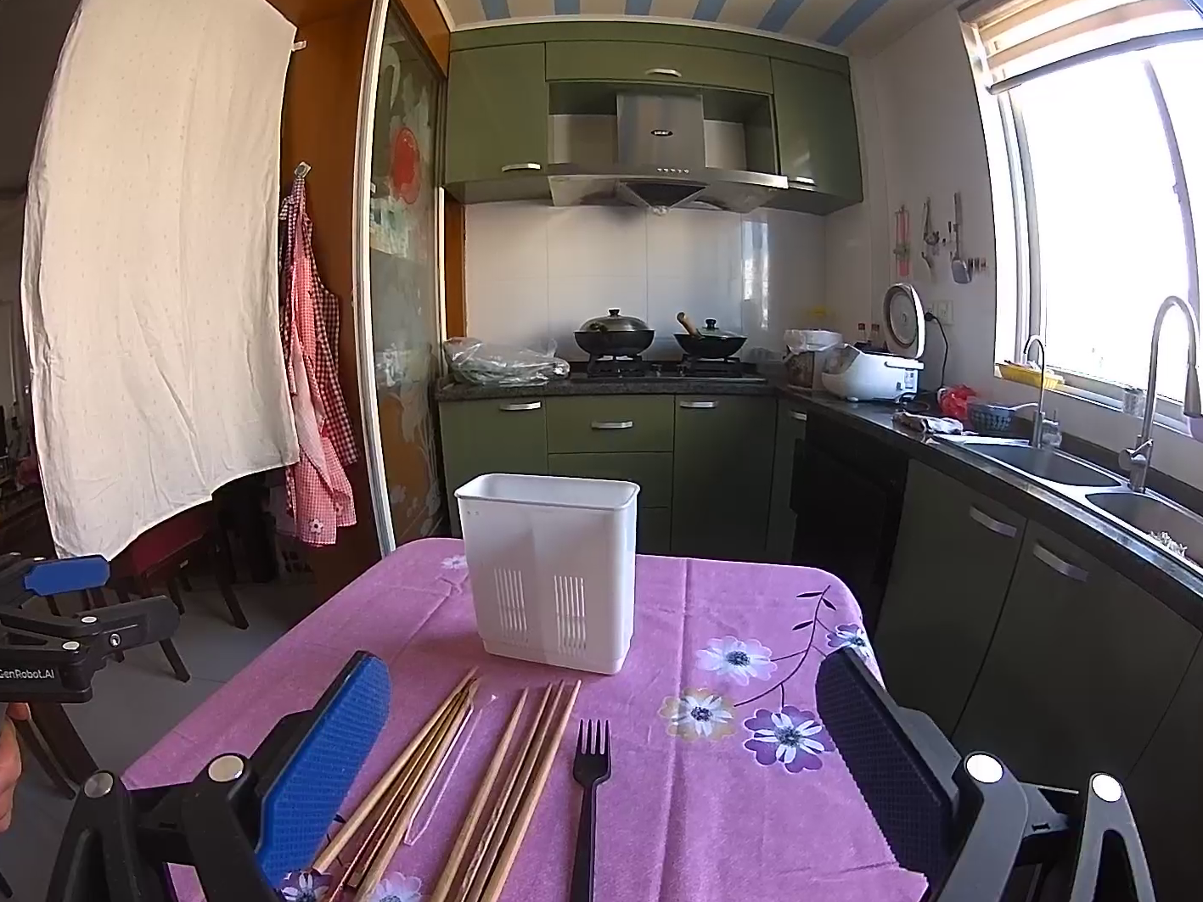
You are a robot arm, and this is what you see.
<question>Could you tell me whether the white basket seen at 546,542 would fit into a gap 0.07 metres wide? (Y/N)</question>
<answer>N</answer>
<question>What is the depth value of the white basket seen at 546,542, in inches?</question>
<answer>15.9 inches</answer>
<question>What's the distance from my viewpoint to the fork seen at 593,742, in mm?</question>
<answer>365 millimetres</answer>
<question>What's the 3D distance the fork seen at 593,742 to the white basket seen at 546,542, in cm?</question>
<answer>15.7 centimetres</answer>
